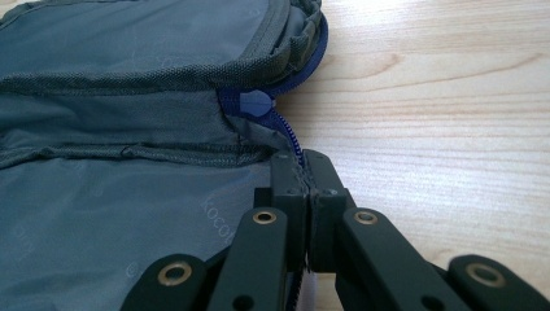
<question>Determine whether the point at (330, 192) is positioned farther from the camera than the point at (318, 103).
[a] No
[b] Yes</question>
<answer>a</answer>
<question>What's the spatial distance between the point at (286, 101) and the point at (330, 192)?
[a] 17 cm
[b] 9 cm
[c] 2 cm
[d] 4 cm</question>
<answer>b</answer>
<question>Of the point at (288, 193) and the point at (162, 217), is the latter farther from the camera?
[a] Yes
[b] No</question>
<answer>a</answer>
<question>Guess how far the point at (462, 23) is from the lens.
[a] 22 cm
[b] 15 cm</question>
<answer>b</answer>
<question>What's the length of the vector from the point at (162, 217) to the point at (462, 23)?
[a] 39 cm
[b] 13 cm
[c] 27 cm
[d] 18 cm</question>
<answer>d</answer>
